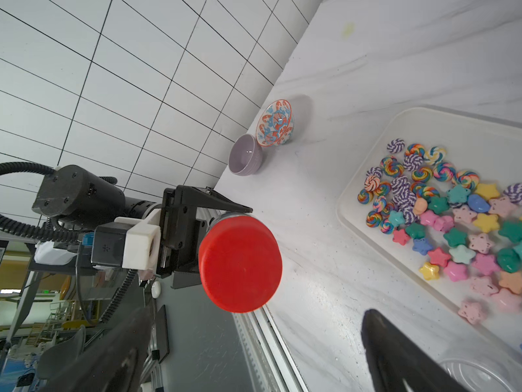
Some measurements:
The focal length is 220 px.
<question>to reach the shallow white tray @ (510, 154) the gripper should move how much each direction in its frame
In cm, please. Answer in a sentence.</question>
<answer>It's 32.5 centimetres to the right, 0.7 centimetres up and 21.3 centimetres forward.</answer>
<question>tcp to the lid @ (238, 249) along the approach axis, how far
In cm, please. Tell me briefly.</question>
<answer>6.9 centimetres in the pointing direction.</answer>
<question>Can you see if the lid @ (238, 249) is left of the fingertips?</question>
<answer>yes</answer>
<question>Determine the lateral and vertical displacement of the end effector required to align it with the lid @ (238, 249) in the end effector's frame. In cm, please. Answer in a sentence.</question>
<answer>It's 1.3 centimetres to the left and 2.0 centimetres down in the gripper's frame.</answer>
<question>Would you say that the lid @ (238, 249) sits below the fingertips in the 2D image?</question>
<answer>No.</answer>
